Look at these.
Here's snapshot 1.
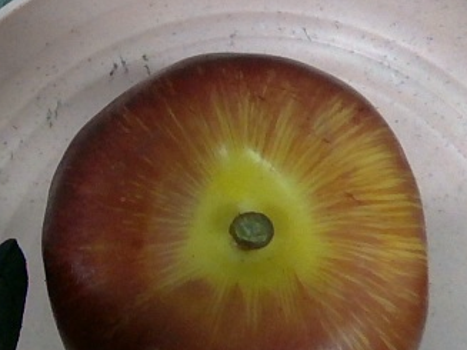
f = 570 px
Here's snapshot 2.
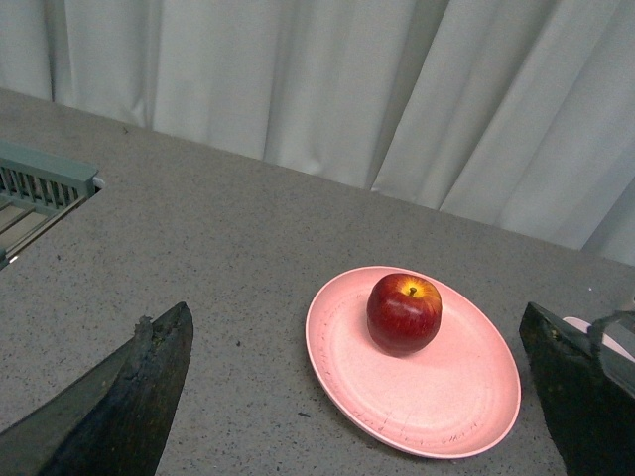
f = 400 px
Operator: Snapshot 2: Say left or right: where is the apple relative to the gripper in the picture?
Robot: right
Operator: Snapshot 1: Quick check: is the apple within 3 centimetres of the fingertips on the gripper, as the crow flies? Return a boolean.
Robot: true
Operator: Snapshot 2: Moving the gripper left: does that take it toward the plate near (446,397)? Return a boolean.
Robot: false
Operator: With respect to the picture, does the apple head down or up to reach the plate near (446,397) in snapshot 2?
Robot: down
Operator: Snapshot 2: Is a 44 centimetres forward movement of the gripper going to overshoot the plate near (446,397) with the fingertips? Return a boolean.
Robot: true
